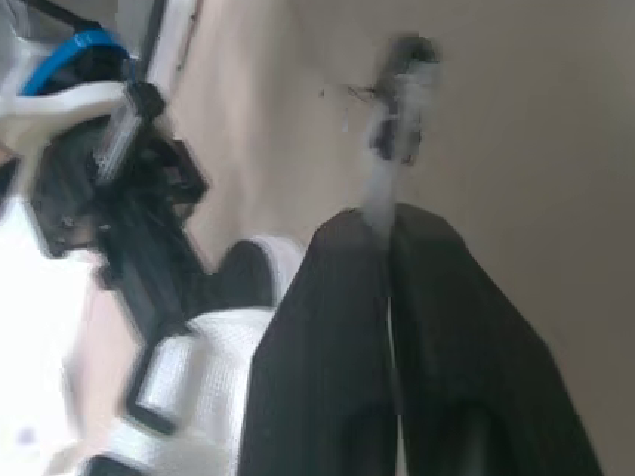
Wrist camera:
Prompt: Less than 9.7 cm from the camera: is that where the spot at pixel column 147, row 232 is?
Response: no

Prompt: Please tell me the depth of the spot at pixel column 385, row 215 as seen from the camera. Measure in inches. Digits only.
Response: 3.4

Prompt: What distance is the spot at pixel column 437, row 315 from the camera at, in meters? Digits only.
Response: 0.068

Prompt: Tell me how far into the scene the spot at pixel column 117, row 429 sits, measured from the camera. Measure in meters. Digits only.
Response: 0.125

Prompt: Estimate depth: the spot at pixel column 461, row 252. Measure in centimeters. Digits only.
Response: 7.7

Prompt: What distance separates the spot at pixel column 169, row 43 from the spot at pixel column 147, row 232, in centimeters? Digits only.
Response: 32.2

